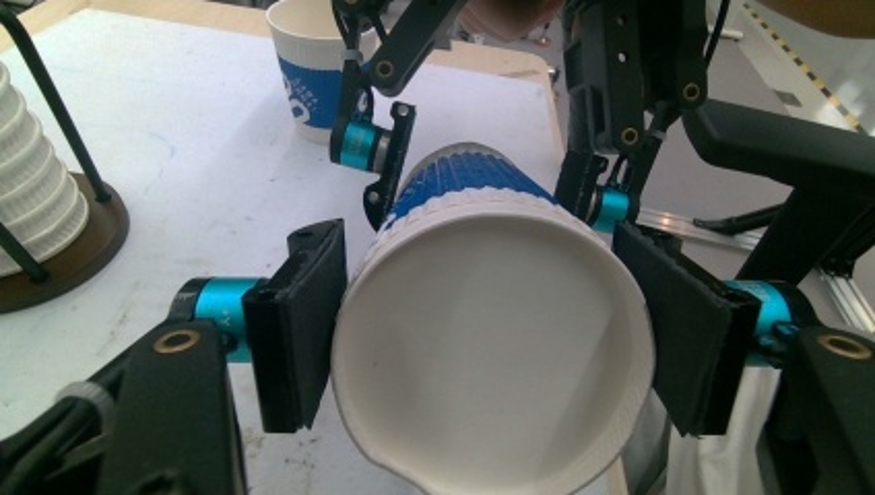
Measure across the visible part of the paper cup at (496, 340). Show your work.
Real size ≈ 5.7 cm
Edge pixels: (362, 268), (636, 416)
Apparent size = sqrt((636 - 362)^2 + (416 - 268)^2) = 311 px
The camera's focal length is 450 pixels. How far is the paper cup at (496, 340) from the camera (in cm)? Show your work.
Distance from the camera = focal length * real size / apparent size = 450 * 5.7 / 311 = 8.2 cm
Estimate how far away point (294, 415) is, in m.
0.077
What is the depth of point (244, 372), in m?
0.231
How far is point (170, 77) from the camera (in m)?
0.406
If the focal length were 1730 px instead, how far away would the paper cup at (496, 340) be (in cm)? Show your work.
Distance from the camera = focal length * real size / apparent size = 1730 * 5.7 / 311 = 31.7 cm
